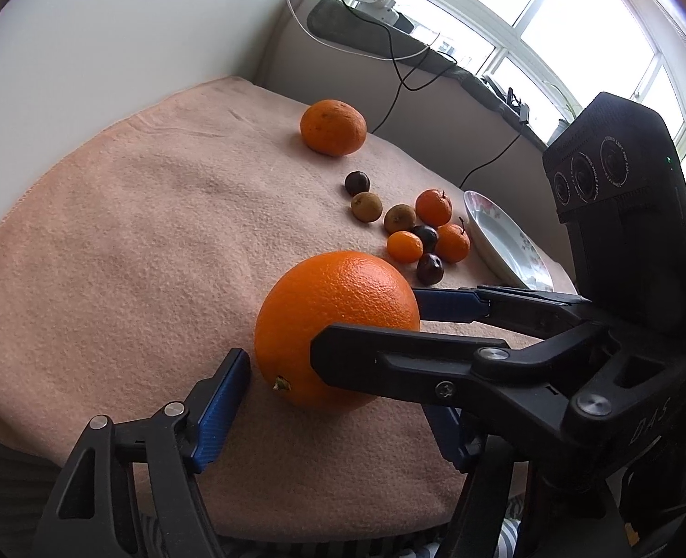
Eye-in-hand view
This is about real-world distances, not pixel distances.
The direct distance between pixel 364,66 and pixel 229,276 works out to 49.7 centimetres.
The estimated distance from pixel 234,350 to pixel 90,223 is 11.4 centimetres.
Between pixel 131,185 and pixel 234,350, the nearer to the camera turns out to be pixel 234,350.
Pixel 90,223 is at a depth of 10.8 centimetres.
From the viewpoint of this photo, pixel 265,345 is 9.1 centimetres away.
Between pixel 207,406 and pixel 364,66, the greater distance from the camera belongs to pixel 364,66.
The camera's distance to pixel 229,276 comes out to 13.9 centimetres.
